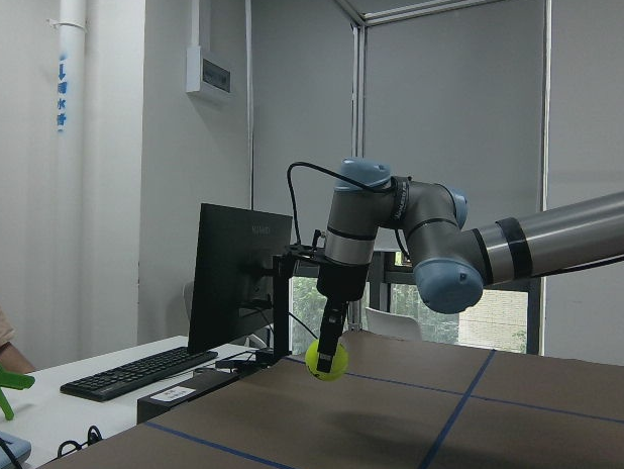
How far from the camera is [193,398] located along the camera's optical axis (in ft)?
2.983

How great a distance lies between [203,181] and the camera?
102.04 inches

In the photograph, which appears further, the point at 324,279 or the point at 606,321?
the point at 606,321

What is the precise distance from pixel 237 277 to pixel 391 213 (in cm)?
57.3

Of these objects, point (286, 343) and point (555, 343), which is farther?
point (555, 343)

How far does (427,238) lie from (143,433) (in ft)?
1.561

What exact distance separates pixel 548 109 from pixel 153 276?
2046 mm

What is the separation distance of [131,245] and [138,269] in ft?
0.397

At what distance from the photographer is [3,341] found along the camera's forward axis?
1.516 m

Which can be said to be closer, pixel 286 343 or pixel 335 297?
pixel 335 297

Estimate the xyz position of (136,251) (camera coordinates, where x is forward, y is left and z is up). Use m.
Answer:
(2.199, 0.824, -0.078)

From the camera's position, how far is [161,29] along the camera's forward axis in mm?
2292

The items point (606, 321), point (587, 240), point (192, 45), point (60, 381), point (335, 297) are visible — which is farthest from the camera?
point (192, 45)

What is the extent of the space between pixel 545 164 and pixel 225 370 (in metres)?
1.799

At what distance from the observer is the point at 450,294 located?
20.95 inches

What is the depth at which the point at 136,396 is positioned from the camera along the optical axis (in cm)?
108.0

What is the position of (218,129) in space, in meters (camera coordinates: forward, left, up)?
(2.699, 0.537, 0.602)

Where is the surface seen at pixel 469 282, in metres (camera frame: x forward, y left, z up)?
(0.527, -0.176, -0.054)

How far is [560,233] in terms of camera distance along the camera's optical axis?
526 millimetres

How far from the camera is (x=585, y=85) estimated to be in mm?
2157

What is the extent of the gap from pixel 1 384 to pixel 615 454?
1.076m

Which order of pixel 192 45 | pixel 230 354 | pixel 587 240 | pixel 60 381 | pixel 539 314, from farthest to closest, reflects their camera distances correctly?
pixel 192 45 > pixel 539 314 > pixel 230 354 > pixel 60 381 > pixel 587 240

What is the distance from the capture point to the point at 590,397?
85.3cm
